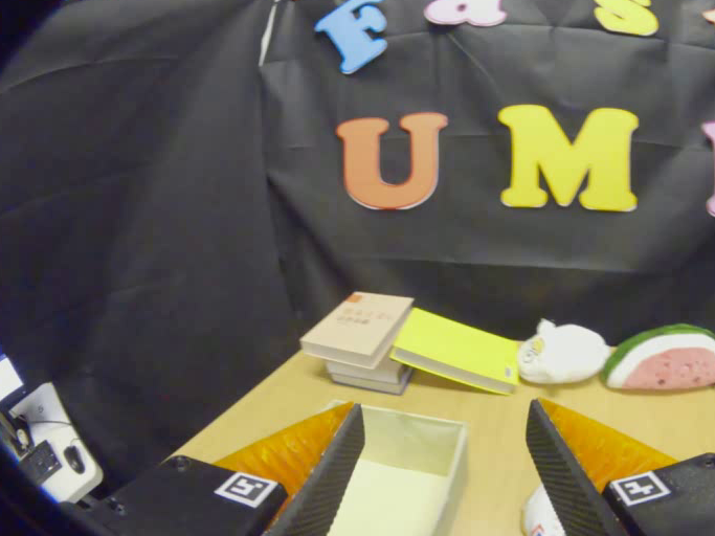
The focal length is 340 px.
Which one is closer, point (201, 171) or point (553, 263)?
point (553, 263)

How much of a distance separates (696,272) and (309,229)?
1.121 meters

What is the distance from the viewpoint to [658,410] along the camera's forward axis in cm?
36.9

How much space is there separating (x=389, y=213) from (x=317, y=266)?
1.065 feet

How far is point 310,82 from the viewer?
0.895m

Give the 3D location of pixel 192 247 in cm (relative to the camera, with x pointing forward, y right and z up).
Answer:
(91.1, -49.9, 6.6)

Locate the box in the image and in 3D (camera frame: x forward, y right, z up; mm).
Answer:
[401,497], at (370, 33, -374)

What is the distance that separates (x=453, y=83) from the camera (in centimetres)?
69.7

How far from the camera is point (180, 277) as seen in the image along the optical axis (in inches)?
35.04

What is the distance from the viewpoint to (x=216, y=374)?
0.966 m

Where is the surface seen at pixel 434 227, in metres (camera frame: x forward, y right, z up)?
(0.849, 0.197, 0.120)

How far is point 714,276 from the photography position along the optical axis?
48.8 cm

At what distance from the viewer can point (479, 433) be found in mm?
482

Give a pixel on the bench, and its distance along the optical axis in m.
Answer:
(501, 471), 0.385 m

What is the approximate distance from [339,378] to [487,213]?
21.98 inches

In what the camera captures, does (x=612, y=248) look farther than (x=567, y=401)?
Yes

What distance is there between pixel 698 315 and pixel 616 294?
287 mm

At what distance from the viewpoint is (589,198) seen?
62.6 centimetres
